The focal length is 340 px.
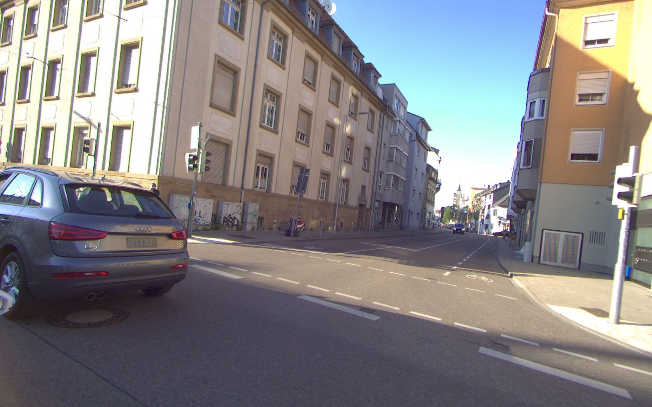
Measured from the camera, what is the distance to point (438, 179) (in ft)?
218

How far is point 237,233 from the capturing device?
15544 mm

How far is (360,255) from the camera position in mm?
13045

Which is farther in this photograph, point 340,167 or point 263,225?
point 340,167

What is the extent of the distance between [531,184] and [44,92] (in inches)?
1077

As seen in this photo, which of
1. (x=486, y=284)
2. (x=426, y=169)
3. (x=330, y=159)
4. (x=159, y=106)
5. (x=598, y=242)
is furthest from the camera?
(x=426, y=169)

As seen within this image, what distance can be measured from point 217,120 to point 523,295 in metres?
13.5

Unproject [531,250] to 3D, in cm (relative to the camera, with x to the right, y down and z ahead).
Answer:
(1079, 193, 1768)

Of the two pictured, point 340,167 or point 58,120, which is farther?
point 340,167

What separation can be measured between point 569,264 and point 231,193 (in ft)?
56.0

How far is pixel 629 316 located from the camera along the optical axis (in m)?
7.39

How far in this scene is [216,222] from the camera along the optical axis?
15530 millimetres

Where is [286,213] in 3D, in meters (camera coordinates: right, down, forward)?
(-2.49, 0.03, 20.16)

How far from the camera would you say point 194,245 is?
4.15m

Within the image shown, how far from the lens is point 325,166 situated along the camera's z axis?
23.9m

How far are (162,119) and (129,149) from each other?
2.22 m

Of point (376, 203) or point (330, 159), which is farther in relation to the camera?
point (376, 203)

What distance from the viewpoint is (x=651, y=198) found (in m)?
12.1

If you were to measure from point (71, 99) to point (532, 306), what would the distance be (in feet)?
67.3

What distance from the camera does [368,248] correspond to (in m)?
16.6

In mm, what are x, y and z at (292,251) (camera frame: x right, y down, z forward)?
(-1298, 1376, 12353)

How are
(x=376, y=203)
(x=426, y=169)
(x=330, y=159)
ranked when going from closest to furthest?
(x=330, y=159), (x=376, y=203), (x=426, y=169)

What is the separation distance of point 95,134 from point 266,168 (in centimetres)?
795
